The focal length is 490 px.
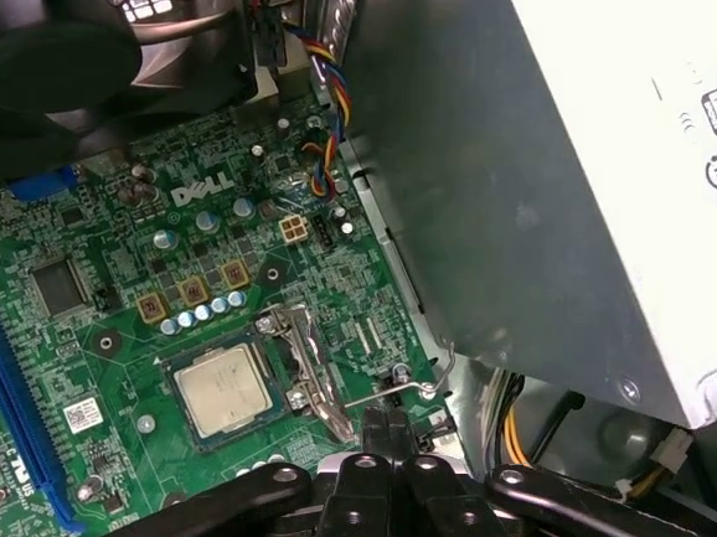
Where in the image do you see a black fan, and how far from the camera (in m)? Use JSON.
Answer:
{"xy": [80, 41], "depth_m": 0.109}

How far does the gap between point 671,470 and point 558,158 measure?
0.219 meters

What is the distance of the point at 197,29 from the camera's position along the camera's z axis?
0.138 meters

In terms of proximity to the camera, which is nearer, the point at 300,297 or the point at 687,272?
the point at 687,272

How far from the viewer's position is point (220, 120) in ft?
0.721

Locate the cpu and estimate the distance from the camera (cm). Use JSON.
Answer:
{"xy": [221, 388], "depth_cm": 20.6}

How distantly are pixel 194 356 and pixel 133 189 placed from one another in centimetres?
7.4

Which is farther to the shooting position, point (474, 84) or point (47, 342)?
point (47, 342)

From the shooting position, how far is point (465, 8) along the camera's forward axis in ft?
0.336

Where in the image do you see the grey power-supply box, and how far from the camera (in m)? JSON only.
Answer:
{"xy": [563, 179], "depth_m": 0.095}

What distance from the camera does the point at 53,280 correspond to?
0.203m

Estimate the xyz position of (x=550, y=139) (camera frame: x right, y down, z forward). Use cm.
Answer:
(3.7, -2.5, 9.3)

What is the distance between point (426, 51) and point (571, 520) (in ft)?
0.370

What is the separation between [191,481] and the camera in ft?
0.684

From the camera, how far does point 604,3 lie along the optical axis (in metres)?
0.089

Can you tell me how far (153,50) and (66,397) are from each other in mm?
143

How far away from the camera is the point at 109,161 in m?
0.199

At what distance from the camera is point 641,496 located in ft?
0.774

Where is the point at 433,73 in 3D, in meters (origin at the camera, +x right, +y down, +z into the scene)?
(0.020, -0.051, 0.129)

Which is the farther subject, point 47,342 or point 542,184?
point 47,342
